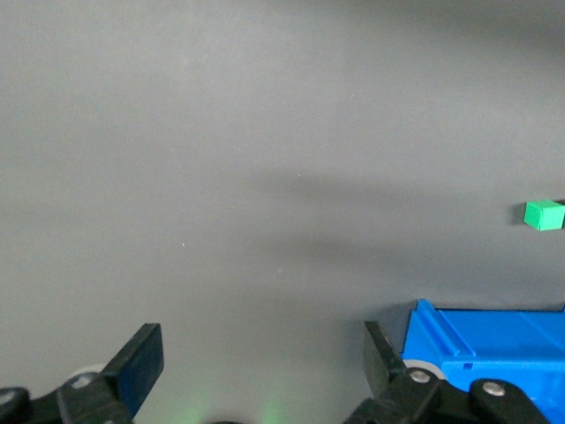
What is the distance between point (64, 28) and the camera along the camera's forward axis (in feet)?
1.45

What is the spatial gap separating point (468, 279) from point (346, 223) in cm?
24.1

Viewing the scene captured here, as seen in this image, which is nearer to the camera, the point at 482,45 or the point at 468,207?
the point at 482,45

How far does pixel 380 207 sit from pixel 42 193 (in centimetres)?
51.4

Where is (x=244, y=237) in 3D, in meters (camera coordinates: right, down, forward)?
(-0.064, 0.034, 0.543)

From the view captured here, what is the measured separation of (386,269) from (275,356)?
252 millimetres

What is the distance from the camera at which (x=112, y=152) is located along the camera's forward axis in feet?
1.61

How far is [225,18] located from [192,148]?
0.18m

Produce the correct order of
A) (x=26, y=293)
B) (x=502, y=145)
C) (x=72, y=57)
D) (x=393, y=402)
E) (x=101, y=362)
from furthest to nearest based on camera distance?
(x=101, y=362) > (x=26, y=293) > (x=502, y=145) > (x=72, y=57) > (x=393, y=402)

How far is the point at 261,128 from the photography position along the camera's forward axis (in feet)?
1.61

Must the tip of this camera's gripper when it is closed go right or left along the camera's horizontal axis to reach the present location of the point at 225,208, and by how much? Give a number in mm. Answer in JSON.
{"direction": "left", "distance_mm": 81}

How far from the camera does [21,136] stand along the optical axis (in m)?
0.48

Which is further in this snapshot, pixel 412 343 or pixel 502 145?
pixel 412 343

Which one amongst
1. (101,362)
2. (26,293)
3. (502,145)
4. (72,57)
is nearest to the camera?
(72,57)

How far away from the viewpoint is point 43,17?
436 mm

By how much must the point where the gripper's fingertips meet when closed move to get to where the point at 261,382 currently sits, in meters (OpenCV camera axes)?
(-0.034, 0.248, 0.471)

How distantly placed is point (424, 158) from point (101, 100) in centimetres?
47.0

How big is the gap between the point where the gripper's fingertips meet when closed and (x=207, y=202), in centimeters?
38.4

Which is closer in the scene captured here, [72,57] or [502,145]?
[72,57]

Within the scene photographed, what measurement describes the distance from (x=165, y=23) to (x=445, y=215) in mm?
492

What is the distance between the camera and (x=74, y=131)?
18.94 inches

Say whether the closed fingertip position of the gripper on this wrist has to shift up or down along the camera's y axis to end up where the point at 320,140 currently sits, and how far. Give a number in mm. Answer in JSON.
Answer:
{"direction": "up", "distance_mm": 173}

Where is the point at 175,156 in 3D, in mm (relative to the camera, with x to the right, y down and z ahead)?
(-161, -86, 499)

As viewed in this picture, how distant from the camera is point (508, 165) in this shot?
0.52 m

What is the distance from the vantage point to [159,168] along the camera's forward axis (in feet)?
1.65

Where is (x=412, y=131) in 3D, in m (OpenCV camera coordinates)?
(0.187, -0.124, 0.499)

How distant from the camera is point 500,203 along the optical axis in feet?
1.77
